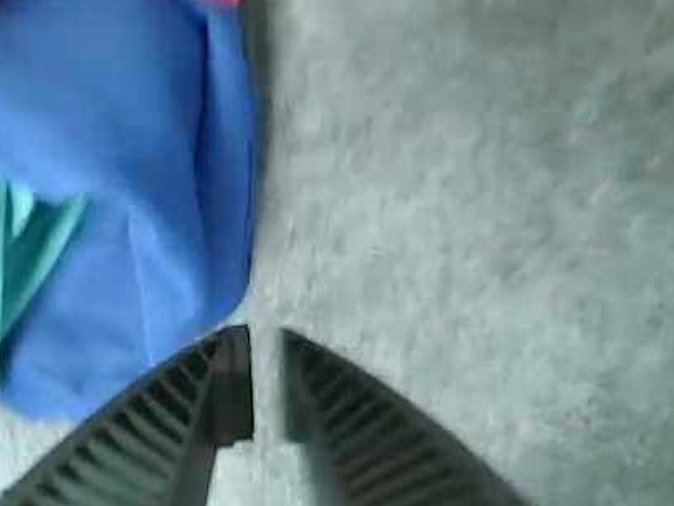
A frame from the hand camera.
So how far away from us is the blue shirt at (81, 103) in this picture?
166 mm, roughly.
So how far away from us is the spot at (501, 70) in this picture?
232 mm, roughly.
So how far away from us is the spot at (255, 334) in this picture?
250 mm, roughly.
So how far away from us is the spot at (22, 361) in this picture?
221 mm, roughly.
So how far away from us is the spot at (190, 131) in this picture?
191 mm, roughly.
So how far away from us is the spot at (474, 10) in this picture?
230 mm, roughly.
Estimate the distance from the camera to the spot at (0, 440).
About 262 mm.
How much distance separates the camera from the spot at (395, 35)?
Maybe 233 mm.
